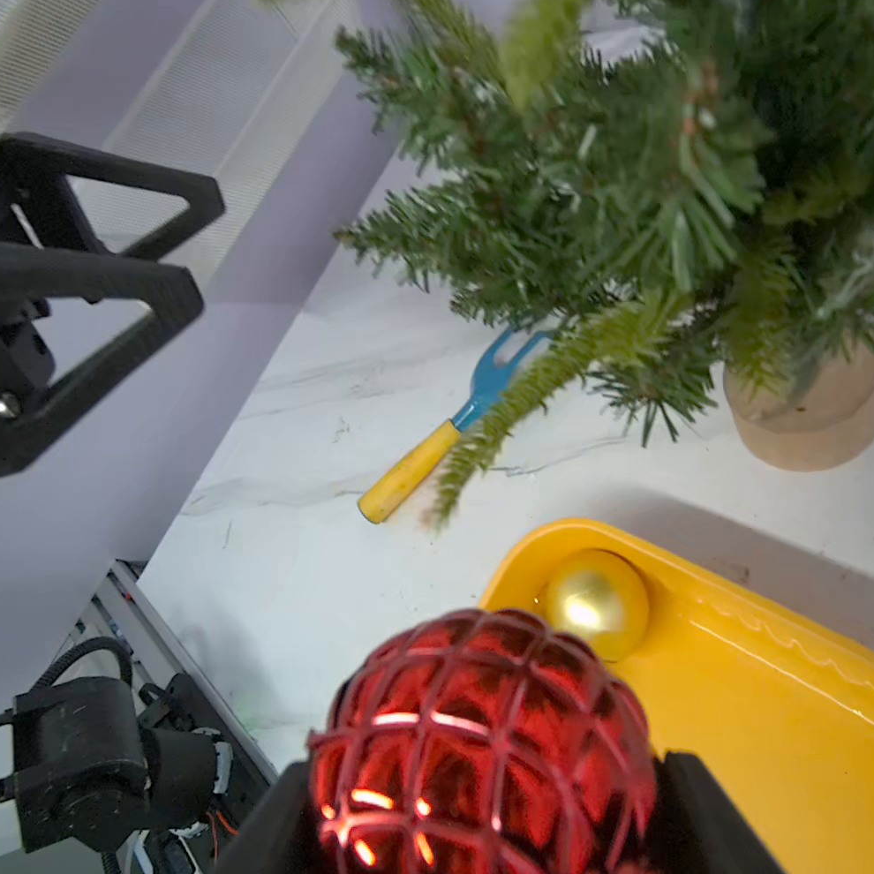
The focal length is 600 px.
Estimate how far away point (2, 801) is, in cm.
33.8
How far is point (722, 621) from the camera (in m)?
0.326
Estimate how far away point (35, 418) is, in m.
0.194
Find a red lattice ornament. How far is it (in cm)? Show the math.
Position in the image: (482, 775)
Endpoints: (311, 803), (655, 801)
Size in the image = sqrt((655 - 311)**2 + (803 - 801)**2) = 344 px
Physical size ~ 4.4 cm
Distance from the camera = focal length * physical size / size in the image = 600 * 4.4 / 344 = 7.7 cm
